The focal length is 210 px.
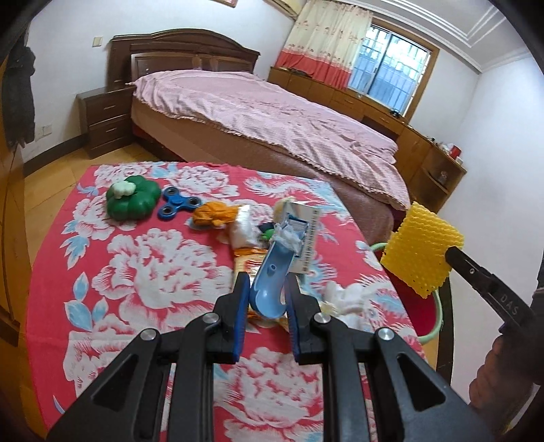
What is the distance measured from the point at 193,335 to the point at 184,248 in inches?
8.31

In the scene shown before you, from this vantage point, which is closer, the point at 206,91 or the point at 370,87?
the point at 206,91

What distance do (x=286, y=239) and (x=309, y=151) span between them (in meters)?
0.787

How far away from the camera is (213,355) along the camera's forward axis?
0.202ft

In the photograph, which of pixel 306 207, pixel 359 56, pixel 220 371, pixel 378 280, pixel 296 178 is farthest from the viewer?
pixel 359 56

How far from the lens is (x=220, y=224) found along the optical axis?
0.276 m

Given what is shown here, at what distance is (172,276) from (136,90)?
165.0 cm

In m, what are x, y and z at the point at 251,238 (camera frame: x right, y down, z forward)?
(-0.024, 0.018, 0.278)

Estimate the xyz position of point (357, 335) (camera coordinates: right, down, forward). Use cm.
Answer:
(3.4, 4.3, 6.8)

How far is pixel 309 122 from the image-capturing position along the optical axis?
1.220m

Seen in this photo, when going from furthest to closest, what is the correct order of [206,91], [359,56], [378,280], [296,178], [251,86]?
[359,56] > [251,86] > [206,91] > [296,178] > [378,280]

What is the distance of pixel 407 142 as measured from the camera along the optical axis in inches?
88.38

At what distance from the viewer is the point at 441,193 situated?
1832 mm

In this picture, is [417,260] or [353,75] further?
[353,75]

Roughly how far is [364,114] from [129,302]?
10.551ft

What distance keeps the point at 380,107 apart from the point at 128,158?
321.1 centimetres

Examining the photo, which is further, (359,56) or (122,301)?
(359,56)

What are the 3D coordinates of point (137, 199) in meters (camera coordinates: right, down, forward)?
(-0.189, -0.036, 0.256)

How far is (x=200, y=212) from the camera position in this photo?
28.3 cm

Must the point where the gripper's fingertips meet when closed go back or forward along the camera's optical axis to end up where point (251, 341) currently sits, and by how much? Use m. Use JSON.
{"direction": "forward", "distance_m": 0.066}

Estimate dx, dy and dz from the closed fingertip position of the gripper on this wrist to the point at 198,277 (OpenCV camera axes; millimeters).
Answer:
(-85, 28, 104)

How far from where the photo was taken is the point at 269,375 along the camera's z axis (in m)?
0.173

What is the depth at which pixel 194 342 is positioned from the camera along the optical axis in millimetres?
60

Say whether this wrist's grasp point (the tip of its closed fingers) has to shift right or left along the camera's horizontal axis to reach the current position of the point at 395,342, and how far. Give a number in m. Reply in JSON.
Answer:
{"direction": "right", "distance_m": 0.045}

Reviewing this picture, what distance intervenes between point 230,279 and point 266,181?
24.5cm

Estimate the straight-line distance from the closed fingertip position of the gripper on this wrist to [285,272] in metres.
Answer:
0.012

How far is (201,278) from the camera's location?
0.771ft
